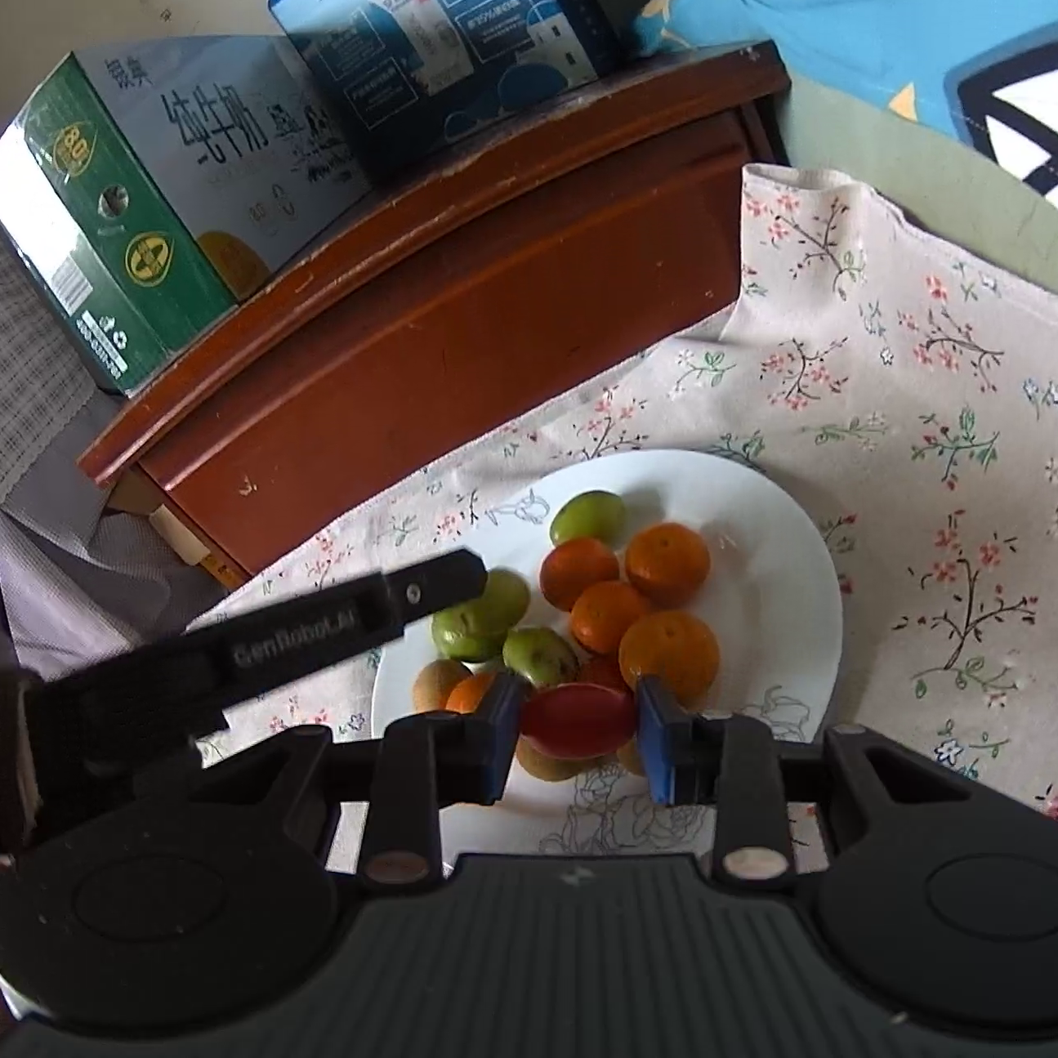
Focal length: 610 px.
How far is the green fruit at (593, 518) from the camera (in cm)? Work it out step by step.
True size ~ 3.1 cm
Opposite edges: (554, 517), (625, 519)
Size in pixels = sqrt((625 - 554)**2 + (519 - 517)**2) = 71 px
Depth = focal length * true size / size in pixels = 610 * 3.1 / 71 = 26.6 cm
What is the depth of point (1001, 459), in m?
0.20
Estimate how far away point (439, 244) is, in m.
0.28
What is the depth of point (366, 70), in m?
0.39
